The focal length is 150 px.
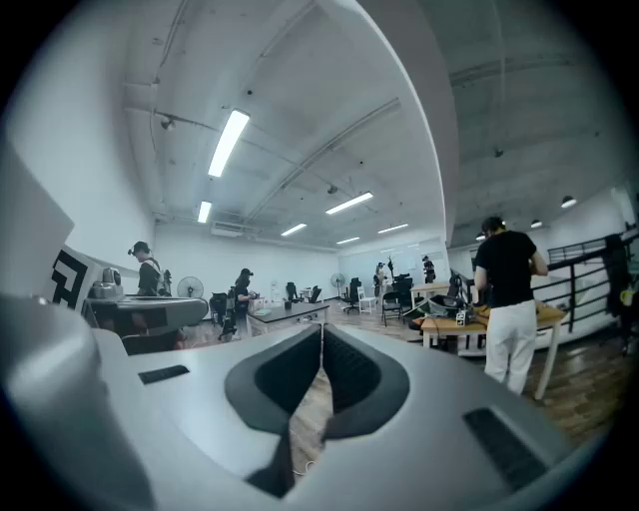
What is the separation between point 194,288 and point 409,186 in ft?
21.13

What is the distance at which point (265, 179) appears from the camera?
287.1 cm

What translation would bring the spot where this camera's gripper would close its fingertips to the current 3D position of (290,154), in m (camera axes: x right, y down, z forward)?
(-0.558, -1.789, 2.214)

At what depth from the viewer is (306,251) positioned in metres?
6.48

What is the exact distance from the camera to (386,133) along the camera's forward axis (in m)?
2.00

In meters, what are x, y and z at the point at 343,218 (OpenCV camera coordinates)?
(0.806, -1.317, 5.484)

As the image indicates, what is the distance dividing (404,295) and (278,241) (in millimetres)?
4317

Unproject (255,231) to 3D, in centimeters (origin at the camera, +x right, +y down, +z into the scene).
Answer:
(-219.5, -72.9, 463.7)

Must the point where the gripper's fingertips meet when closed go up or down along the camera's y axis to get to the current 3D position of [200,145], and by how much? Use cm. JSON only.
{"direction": "up", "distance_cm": 170.7}

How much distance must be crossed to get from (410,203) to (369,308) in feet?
12.12

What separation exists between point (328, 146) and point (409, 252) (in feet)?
14.53

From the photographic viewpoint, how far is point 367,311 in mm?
4283

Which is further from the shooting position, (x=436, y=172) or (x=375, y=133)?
(x=436, y=172)

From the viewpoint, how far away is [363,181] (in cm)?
336.4

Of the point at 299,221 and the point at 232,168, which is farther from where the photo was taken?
the point at 299,221

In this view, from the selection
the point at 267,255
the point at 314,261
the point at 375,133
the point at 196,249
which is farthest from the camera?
the point at 314,261

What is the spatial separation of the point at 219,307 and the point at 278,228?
326.8cm

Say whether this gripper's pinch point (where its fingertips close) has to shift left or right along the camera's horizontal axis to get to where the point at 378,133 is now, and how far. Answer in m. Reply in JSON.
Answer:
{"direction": "right", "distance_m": 0.945}

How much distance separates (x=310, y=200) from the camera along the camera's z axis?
4092mm

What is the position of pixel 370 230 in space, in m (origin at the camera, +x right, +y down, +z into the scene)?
(1.891, -0.908, 5.657)

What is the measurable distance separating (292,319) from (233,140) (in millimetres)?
2327

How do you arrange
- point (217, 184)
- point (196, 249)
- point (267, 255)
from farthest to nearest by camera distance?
1. point (267, 255)
2. point (196, 249)
3. point (217, 184)

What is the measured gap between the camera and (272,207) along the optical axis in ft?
13.81

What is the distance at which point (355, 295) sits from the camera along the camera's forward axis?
458.0 cm

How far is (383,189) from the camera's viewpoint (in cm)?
372.8

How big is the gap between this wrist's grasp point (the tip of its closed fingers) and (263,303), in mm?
5240

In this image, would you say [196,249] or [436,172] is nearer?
[436,172]
